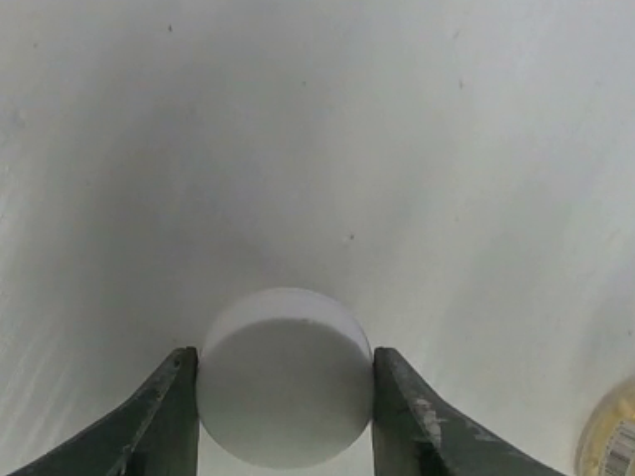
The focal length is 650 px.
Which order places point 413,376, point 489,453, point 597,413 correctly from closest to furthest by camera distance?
point 489,453 < point 413,376 < point 597,413

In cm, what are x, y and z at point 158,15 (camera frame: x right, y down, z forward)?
(-3.4, -4.7, 13.8)

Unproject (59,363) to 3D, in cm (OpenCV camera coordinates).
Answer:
(-5.7, 2.7, 13.8)

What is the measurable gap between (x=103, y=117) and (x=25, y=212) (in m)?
0.03

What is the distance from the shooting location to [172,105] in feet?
0.46

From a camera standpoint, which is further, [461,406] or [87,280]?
[461,406]

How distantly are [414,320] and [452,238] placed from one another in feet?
0.08

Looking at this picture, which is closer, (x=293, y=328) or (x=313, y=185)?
(x=293, y=328)

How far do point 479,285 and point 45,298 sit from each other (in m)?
0.11

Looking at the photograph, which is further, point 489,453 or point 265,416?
point 265,416

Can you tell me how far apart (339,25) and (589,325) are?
11.4cm

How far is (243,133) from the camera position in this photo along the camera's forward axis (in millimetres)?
148

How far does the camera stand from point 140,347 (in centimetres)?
14.5

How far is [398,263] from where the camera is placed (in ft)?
0.55

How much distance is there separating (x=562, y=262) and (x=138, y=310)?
0.12 metres

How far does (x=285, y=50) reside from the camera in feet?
0.49

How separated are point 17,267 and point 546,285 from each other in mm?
138

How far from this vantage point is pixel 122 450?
3.33 inches

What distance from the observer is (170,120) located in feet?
0.47

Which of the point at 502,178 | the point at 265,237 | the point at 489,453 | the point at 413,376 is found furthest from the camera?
the point at 502,178

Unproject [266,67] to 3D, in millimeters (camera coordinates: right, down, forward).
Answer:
(-12, -38, 148)

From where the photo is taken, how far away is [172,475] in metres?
0.08

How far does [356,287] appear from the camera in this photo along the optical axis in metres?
0.16
